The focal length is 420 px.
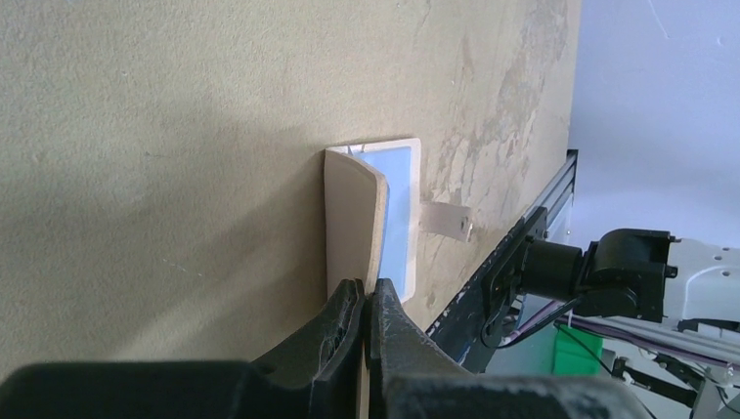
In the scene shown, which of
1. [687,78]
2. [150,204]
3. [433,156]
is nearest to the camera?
[150,204]

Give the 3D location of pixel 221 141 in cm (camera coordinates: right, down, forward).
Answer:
(-5.1, -2.4, 14.9)

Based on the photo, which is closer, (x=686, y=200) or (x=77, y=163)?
(x=77, y=163)

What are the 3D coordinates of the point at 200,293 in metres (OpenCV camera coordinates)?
(-0.060, 0.030, 0.152)

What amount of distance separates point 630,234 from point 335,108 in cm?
35.6

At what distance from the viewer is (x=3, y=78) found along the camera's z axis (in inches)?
3.96

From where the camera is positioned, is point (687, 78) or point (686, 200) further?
point (686, 200)

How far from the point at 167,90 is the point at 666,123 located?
0.653 meters

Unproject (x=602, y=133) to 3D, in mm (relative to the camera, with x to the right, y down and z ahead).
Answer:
(356, -117, 625)

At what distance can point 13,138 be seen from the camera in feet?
0.339

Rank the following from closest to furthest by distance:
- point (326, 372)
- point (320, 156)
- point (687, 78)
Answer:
1. point (326, 372)
2. point (320, 156)
3. point (687, 78)

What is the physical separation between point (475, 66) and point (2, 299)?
29.4 cm

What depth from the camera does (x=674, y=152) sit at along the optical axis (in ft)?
1.885

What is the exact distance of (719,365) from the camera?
62.8cm

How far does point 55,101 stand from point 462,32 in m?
0.245

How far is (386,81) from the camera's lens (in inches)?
8.74

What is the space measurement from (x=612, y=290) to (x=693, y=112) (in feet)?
1.120

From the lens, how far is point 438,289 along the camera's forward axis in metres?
0.324

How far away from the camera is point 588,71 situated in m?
0.604

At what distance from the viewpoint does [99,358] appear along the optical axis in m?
0.131

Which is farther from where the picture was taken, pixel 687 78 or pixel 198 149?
pixel 687 78

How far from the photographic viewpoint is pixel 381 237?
138 mm

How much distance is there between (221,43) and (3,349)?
0.345 feet
